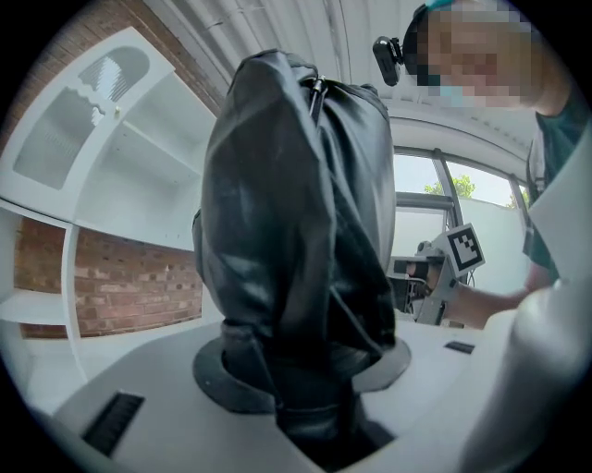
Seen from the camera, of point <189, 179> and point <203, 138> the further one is point <203, 138>.
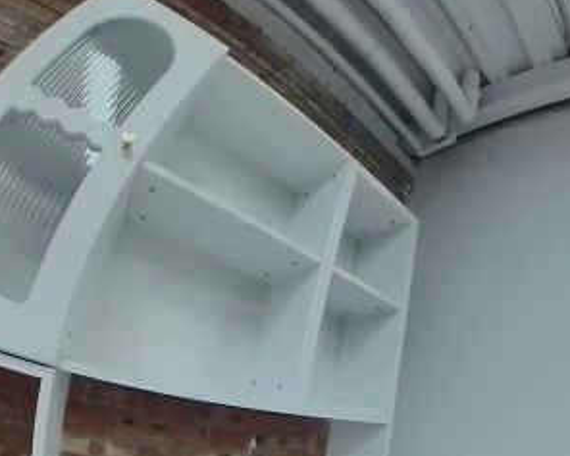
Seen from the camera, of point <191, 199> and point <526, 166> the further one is point <526, 166>.
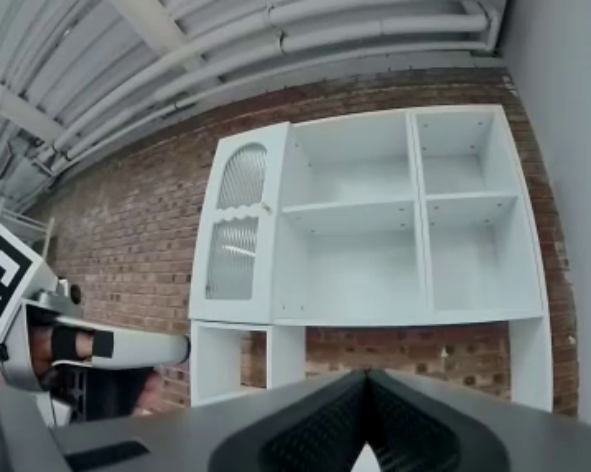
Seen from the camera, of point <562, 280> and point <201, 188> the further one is point <201, 188>.
